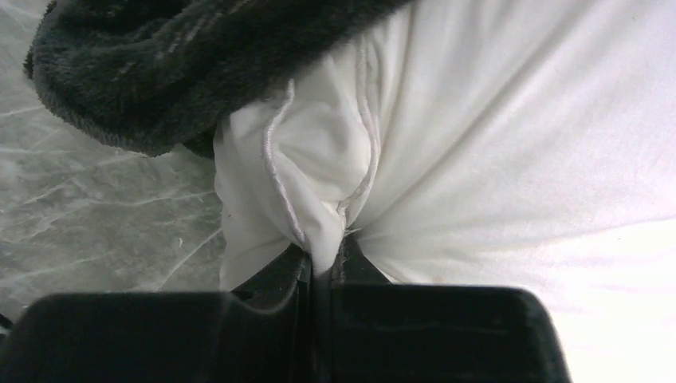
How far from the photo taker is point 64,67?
0.104 meters

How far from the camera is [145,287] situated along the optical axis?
22.3 cm

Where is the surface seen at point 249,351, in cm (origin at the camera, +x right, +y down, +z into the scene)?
(-1.1, 1.8, 3.9)

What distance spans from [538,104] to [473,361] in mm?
173

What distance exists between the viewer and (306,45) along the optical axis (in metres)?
0.123

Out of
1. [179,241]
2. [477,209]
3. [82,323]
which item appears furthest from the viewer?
[179,241]

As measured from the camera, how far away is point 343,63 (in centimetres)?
13.7

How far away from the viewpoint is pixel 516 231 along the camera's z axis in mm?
175

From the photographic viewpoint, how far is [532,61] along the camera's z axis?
0.166m

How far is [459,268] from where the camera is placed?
6.68 inches

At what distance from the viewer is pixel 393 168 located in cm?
15.7

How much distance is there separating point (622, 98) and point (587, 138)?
0.096 feet

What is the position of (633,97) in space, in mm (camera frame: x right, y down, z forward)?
(153, -49, 181)

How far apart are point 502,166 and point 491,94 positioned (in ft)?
0.115

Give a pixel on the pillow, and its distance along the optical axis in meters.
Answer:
(319, 167), 0.131 meters

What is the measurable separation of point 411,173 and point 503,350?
13.2 centimetres

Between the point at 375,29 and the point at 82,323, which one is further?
the point at 375,29

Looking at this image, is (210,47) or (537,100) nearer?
(210,47)
